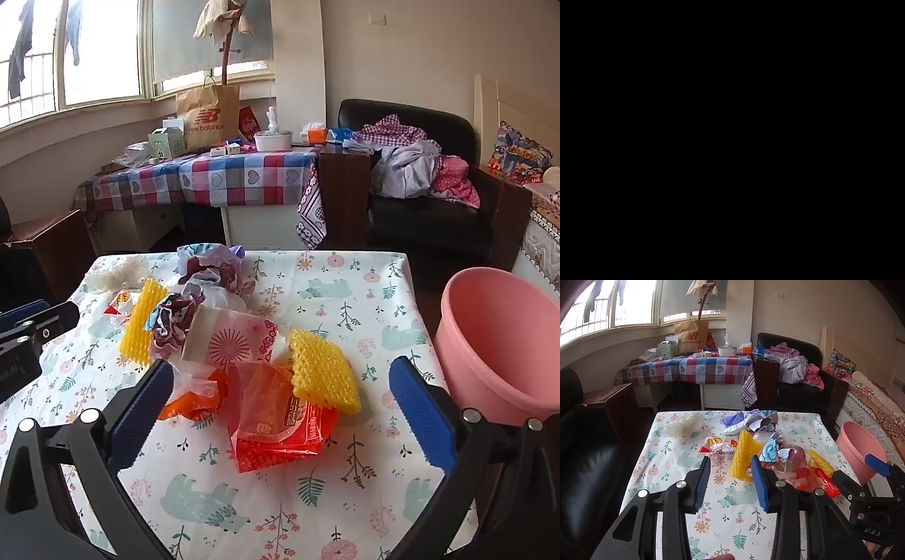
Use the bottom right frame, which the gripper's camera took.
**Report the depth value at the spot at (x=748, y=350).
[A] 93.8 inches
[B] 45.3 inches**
B

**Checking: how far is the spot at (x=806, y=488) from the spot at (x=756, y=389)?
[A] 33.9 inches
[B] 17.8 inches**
A

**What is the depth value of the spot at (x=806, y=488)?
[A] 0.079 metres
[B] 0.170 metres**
B

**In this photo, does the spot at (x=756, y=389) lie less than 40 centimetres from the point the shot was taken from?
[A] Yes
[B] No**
B

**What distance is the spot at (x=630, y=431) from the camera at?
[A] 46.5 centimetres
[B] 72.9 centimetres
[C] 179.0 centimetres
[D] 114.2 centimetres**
A

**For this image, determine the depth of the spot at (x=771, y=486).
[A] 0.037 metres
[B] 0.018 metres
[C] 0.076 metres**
C

